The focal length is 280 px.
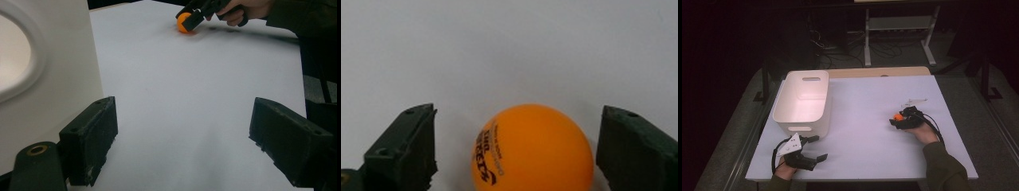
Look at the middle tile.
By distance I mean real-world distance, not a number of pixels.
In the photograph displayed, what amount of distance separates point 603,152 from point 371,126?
0.317 ft

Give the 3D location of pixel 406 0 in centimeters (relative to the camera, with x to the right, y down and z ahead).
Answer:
(-6.1, -5.6, 16.3)

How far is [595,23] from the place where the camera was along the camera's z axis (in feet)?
0.50

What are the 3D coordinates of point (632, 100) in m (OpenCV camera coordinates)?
(0.054, 0.002, 0.128)

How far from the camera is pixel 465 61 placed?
0.14 meters

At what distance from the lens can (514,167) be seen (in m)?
0.08

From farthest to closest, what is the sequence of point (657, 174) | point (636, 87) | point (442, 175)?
point (636, 87), point (442, 175), point (657, 174)

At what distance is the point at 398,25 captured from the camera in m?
0.15

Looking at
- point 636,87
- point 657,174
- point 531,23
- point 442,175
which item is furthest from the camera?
point 531,23

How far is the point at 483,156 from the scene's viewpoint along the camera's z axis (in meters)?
0.08

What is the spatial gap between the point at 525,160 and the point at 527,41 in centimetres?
8.1

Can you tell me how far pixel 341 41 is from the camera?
0.486 feet

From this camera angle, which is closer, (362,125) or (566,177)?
(566,177)

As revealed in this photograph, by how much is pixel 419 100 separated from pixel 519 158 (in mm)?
68

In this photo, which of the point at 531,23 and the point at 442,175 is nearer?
the point at 442,175

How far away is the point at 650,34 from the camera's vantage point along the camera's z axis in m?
0.15

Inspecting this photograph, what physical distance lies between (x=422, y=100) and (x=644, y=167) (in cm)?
9.4

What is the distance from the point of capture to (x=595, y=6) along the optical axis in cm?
15.8

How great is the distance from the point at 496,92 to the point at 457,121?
0.073 ft

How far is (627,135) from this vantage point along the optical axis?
79mm

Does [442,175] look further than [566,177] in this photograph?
Yes

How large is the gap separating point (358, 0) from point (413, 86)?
0.08 m

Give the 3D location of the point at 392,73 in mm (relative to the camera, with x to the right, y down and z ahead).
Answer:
(-58, -11, 137)
